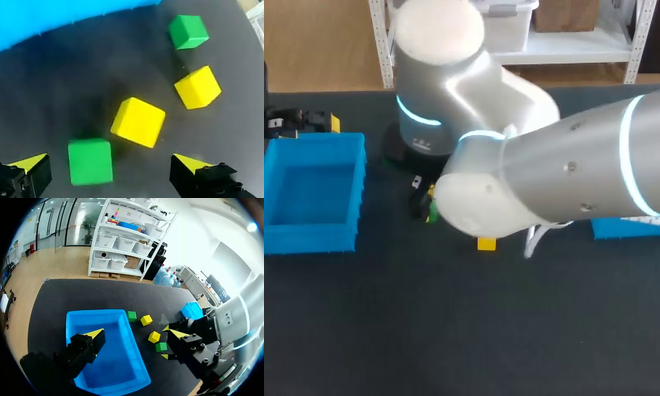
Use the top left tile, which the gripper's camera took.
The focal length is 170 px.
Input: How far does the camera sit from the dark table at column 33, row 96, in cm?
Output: 12.4 centimeters.
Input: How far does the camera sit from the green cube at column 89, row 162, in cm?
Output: 10.1 centimeters.
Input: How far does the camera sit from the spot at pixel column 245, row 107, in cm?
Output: 18.2 centimeters.
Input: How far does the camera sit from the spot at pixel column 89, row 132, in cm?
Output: 13.1 centimeters.
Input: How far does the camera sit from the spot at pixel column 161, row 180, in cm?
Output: 13.9 centimeters.
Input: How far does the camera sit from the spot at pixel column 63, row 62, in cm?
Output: 13.5 centimeters.
